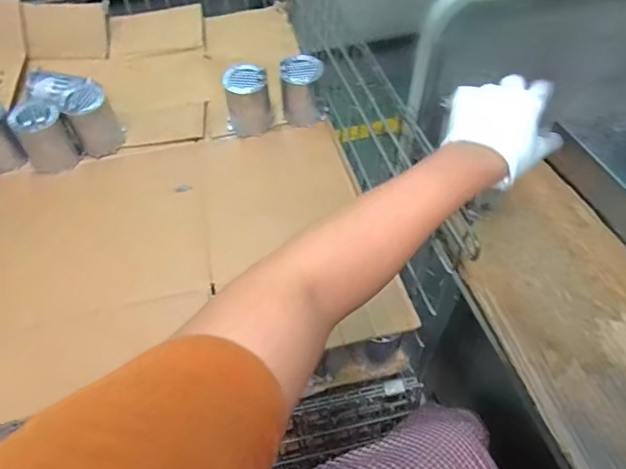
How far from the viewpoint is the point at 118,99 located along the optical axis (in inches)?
39.27

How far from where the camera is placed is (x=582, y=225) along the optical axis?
0.566 metres

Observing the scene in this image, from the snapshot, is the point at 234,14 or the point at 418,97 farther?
the point at 234,14

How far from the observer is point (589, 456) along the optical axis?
40.4 cm

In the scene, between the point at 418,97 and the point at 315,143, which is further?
the point at 315,143

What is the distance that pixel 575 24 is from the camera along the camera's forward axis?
0.628 meters

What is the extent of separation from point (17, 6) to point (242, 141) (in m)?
0.630

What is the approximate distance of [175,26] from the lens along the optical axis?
1.099 meters

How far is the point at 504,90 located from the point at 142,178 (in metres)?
0.646

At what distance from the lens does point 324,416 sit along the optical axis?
2.614 feet

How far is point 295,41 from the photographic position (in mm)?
1182

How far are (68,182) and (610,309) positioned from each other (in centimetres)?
84.4

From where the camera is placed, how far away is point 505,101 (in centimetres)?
44.6

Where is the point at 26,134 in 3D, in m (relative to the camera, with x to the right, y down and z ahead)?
(-0.512, -0.179, 0.797)

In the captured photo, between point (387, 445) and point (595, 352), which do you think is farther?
point (387, 445)

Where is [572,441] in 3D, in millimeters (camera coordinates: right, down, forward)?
(235, 187, 411)

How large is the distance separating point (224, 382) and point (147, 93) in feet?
3.143

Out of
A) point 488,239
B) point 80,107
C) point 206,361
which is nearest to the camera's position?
point 206,361

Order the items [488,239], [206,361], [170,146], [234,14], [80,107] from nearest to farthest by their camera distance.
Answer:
[206,361], [488,239], [80,107], [170,146], [234,14]

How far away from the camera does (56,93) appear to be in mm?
904

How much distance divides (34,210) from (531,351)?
0.766 m

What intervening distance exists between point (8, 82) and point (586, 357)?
3.944 ft

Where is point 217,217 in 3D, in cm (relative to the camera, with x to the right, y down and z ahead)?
(-16.9, -3.0, 79.1)
